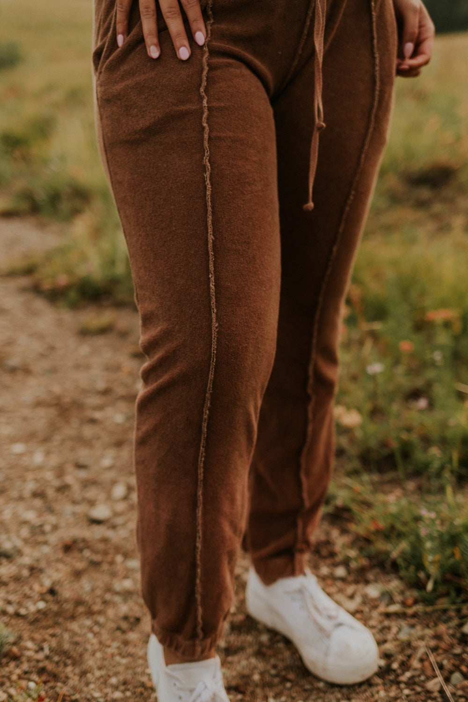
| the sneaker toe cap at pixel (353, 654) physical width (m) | 0.080 |
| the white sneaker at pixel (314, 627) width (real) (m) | 0.088 |
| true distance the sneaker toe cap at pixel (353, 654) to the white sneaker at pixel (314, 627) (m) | 0.067 |
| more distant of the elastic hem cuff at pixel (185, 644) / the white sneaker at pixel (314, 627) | white sneaker |
